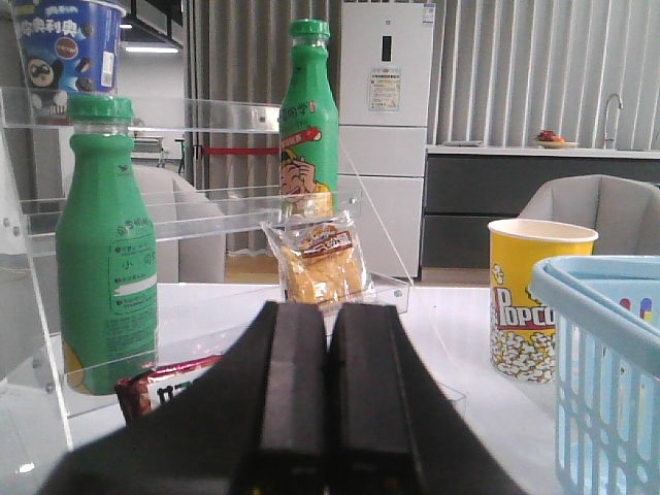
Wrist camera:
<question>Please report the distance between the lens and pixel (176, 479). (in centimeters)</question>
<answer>6.0</answer>
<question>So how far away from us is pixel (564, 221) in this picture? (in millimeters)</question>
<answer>1729</answer>
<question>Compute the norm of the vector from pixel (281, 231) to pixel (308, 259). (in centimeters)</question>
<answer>4.1</answer>
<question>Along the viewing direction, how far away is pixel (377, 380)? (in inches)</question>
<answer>3.4</answer>
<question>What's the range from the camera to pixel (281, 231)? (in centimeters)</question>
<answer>49.9</answer>
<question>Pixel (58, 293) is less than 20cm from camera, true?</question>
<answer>nope</answer>
